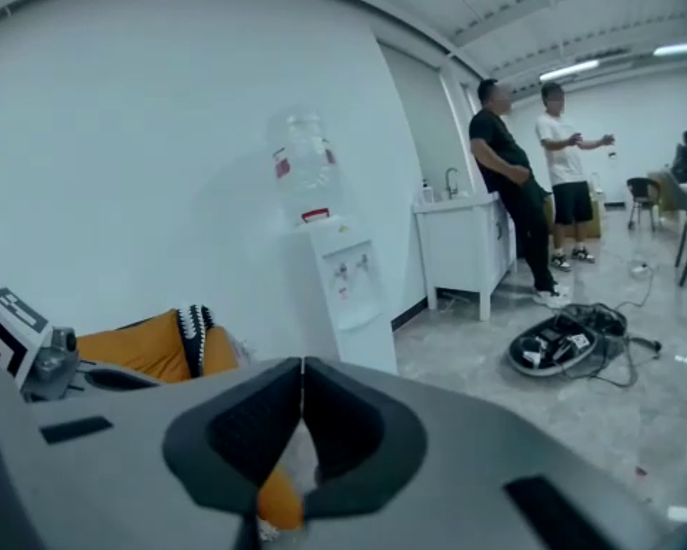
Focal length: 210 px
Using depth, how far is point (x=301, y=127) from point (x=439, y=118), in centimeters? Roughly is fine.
Roughly 217 cm.
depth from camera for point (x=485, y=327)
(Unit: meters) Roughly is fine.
Its depth is about 1.27 m.
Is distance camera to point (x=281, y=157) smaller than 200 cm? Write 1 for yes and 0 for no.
1
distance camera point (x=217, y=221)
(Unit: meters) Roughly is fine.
Looks like 0.77 m.
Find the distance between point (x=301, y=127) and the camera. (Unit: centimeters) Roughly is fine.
It's about 67 cm away.
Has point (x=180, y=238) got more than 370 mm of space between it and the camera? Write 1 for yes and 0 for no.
1
